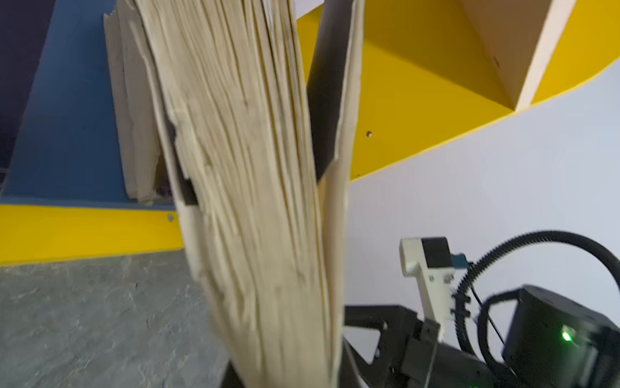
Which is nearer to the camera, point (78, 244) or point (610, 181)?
point (78, 244)

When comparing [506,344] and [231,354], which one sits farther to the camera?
[506,344]

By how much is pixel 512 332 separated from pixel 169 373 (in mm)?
329

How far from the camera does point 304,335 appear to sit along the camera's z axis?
65 millimetres

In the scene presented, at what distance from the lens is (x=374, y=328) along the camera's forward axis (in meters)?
0.359

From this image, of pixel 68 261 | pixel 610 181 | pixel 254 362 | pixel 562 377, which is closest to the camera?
pixel 254 362

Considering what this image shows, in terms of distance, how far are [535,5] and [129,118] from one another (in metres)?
0.248

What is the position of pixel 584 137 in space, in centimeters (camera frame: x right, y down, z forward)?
(46.6, -9.5, 65.2)

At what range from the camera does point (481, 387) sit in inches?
12.79

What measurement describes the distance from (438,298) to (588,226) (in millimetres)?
442

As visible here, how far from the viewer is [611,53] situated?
303 mm

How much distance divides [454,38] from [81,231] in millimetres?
401

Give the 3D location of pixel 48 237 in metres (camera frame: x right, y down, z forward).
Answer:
(-0.232, 0.035, 0.308)

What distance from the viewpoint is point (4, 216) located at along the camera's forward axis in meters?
0.278

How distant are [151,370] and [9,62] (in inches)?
12.98

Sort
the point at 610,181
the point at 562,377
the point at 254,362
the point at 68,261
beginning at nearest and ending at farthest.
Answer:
the point at 254,362 < the point at 562,377 < the point at 68,261 < the point at 610,181

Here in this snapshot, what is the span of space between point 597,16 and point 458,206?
0.436 m

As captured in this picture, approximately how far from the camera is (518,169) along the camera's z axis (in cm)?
68.3

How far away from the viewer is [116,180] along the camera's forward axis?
22.9 centimetres

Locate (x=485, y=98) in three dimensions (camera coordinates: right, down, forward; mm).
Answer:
(159, -84, 337)

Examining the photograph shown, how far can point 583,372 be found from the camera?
29.9 cm

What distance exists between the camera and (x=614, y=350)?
0.296 meters

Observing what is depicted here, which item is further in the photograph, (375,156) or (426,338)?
(375,156)
